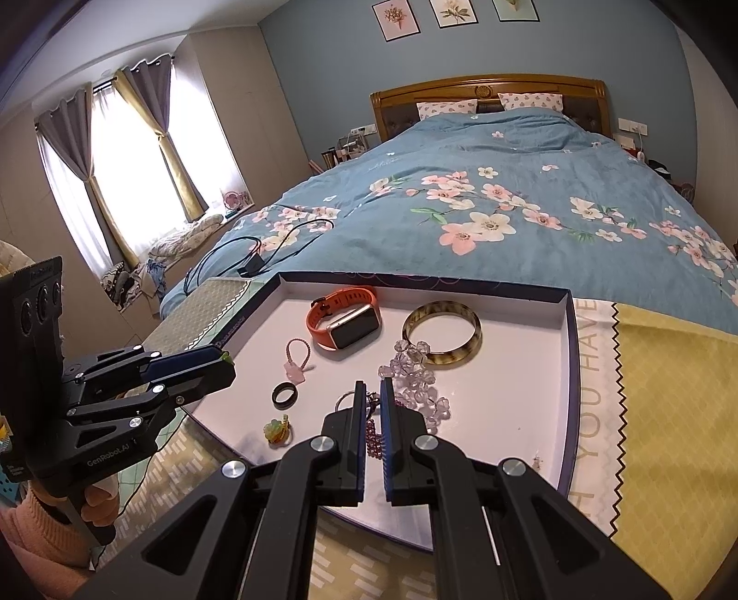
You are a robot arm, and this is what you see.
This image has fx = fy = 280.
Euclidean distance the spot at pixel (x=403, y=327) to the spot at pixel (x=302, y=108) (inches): 116
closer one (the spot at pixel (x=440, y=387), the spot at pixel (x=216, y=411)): spot at pixel (x=440, y=387)
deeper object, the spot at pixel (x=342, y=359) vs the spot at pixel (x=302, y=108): spot at pixel (x=302, y=108)
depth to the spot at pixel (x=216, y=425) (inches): 8
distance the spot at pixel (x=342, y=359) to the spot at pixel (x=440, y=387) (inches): 3
